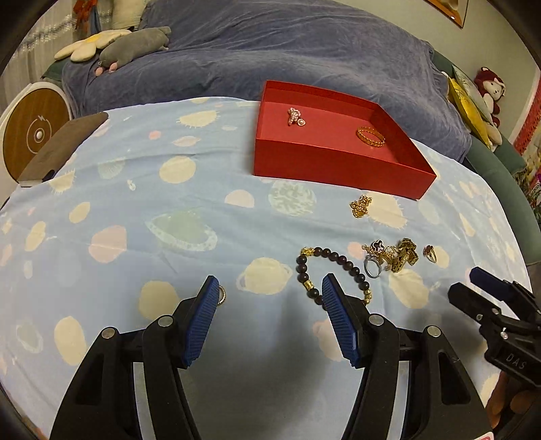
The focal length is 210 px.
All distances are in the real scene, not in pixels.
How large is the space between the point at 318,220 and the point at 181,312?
0.157 m

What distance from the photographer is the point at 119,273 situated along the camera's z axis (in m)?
0.142

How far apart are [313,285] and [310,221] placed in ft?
0.216

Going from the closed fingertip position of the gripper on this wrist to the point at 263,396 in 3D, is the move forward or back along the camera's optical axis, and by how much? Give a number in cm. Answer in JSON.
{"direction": "back", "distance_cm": 2.0}

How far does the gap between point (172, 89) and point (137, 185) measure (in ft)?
2.298

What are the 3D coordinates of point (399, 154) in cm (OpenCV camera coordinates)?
(21.7, -12.4, 29.2)

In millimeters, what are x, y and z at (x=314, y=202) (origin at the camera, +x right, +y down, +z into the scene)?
(46, -27, 218)

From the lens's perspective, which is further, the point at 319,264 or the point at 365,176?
the point at 365,176

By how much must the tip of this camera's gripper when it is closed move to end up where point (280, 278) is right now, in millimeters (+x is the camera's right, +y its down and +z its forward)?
(7, 6, 35)

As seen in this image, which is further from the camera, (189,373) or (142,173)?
(142,173)

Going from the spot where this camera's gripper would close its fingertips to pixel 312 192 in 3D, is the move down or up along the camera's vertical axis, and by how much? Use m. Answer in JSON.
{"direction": "up", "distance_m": 0.074}

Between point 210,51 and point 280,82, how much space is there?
732 mm

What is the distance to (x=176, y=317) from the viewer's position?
0.078m

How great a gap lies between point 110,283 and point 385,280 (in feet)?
0.823

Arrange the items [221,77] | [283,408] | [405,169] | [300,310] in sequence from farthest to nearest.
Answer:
[221,77]
[405,169]
[300,310]
[283,408]

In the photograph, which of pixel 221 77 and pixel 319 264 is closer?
pixel 319 264

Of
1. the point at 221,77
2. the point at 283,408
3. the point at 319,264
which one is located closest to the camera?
the point at 283,408

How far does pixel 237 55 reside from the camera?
66.2 centimetres

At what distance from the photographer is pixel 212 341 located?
5.09 inches

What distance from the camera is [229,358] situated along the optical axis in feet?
0.407

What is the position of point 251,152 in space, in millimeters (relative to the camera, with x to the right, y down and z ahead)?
(-25, -95, 253)

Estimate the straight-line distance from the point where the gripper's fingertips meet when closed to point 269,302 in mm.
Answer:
31

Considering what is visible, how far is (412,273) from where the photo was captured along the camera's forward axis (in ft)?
0.599

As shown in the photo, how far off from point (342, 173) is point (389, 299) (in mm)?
143

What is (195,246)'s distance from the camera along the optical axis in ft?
0.557

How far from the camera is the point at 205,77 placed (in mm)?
618

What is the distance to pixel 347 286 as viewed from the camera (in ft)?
0.552
